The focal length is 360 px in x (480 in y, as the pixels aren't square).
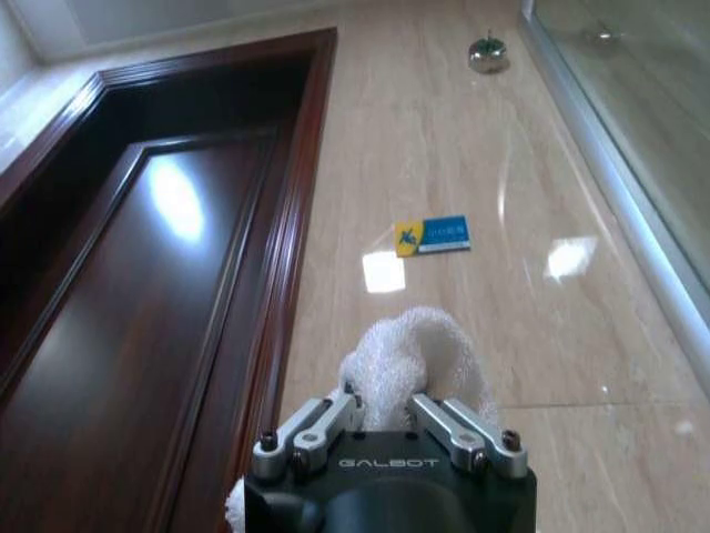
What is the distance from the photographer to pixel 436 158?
2.399 ft

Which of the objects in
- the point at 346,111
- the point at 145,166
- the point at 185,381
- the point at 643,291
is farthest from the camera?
the point at 145,166

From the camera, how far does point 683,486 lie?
0.390 metres

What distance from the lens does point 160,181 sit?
101.1 centimetres

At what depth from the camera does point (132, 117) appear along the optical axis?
112.1 cm

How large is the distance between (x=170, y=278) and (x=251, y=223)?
19.5cm

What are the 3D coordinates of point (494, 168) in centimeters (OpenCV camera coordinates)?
(26.5, -14.6, 69.5)

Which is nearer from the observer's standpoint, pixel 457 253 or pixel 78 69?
pixel 457 253

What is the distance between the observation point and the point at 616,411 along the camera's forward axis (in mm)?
443

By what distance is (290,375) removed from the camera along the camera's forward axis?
1.694 feet

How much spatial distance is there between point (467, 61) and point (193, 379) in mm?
836

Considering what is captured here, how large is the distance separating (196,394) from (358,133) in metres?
0.519

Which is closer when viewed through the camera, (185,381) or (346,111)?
(185,381)

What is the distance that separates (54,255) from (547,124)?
1.171 metres

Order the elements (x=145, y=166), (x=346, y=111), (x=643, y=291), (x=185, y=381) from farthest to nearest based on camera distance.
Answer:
1. (x=145, y=166)
2. (x=346, y=111)
3. (x=185, y=381)
4. (x=643, y=291)

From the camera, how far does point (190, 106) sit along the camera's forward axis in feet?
3.587

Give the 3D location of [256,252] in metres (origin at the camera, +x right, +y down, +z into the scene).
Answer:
(-0.216, -0.028, 0.784)

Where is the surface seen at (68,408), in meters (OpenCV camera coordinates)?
(-0.532, 0.192, 0.665)

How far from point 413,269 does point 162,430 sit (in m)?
0.471

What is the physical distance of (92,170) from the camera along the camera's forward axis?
103.4 cm

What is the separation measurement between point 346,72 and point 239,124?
0.353 m

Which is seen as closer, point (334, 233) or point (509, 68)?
point (334, 233)

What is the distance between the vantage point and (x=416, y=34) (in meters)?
1.044
